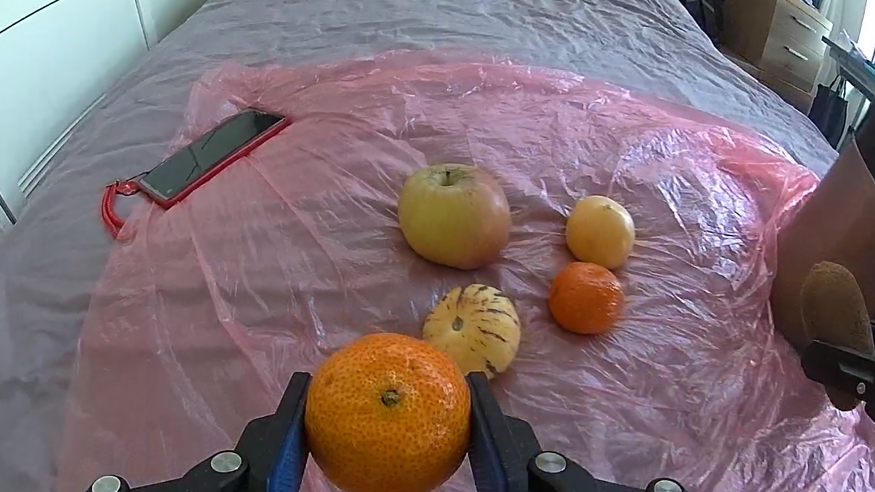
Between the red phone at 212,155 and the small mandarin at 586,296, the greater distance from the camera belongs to the red phone.
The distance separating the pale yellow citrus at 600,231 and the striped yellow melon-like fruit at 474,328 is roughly 12.5 centimeters.
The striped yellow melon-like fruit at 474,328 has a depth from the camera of 19.9 centimeters.
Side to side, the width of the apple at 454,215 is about 7.2 centimeters.
